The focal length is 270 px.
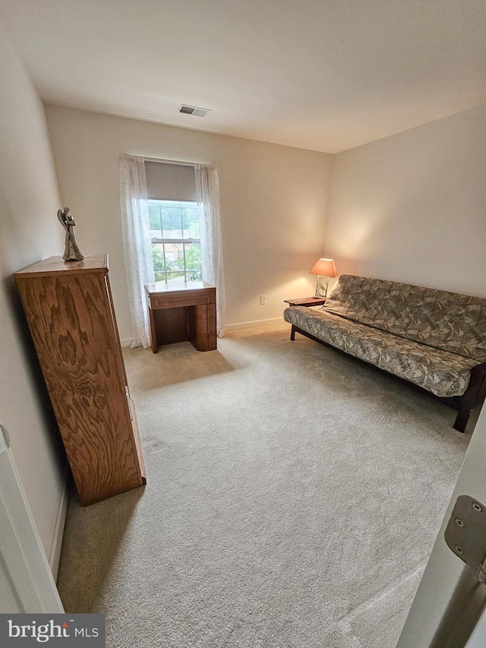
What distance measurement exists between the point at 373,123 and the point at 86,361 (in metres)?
3.37

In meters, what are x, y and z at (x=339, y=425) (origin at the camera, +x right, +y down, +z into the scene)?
(0.72, 0.75, 1.97)

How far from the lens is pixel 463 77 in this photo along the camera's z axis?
6.27ft

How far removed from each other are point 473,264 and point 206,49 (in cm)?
280

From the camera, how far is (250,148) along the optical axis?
3.32 m

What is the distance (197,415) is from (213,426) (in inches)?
7.4

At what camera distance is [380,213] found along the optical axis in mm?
3273

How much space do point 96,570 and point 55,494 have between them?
0.39 m

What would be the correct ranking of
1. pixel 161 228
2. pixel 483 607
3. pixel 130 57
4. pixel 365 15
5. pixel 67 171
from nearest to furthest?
pixel 483 607, pixel 365 15, pixel 130 57, pixel 67 171, pixel 161 228

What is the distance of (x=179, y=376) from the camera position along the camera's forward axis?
104 inches

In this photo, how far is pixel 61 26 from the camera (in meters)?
1.50

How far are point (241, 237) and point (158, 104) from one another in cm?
161

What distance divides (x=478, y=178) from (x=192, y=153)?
2831 millimetres

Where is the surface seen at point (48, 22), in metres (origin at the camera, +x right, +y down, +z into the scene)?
(-1.07, -1.66, 1.47)

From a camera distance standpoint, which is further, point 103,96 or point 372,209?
point 372,209

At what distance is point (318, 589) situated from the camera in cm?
105

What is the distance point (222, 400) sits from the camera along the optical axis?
7.39ft

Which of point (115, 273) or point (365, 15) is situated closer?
point (365, 15)

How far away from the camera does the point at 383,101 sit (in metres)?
2.27

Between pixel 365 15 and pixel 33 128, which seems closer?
pixel 365 15

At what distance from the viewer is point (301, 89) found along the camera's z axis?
6.94 feet

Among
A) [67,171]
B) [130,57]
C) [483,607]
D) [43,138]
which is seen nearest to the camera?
[483,607]

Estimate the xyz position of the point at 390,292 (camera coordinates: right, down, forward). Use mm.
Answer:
(1697, -367, 3064)
